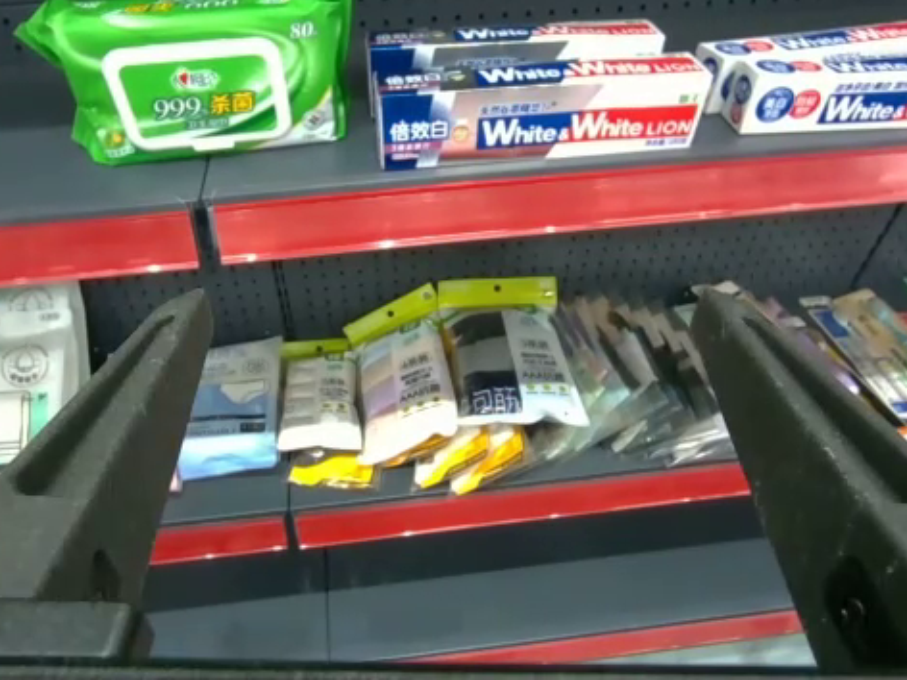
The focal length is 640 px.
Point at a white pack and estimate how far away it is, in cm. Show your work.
Pixel: (318, 398)
Endpoints: (283, 402), (354, 402)
Apparent size = 354 - 283 = 71 px
Physical size ~ 8.6 cm
Distance from the camera = focal length * physical size / apparent size = 640 * 8.6 / 71 = 77.5 cm
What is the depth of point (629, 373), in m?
0.77
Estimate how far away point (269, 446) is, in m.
0.74
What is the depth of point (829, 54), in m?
0.47
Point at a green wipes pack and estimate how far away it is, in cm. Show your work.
Pixel: (202, 68)
Endpoints: (67, 80), (340, 72)
Apparent size = sqrt((340 - 67)**2 + (80 - 72)**2) = 273 px
Physical size ~ 18.0 cm
Distance from the camera = focal length * physical size / apparent size = 640 * 18.0 / 273 = 42.2 cm
